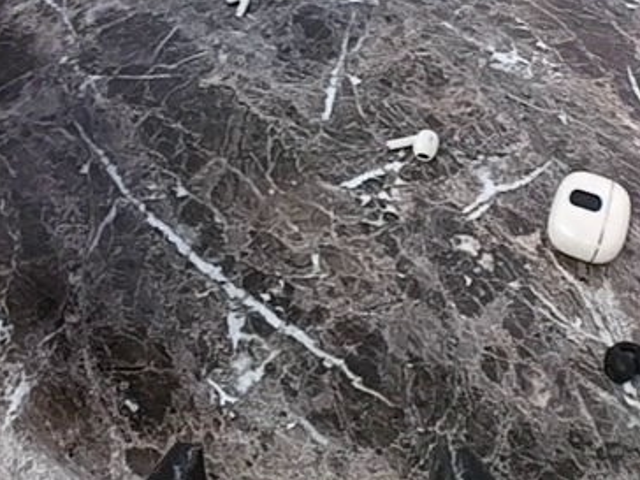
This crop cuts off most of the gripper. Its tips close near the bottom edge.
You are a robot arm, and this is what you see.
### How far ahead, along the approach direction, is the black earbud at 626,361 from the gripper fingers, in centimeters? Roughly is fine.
About 13 centimeters along the axis.

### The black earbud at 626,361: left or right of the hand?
I'm going with right.

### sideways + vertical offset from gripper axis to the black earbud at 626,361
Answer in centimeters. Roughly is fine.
The gripper should go 15 centimeters to the right and 11 centimeters down.

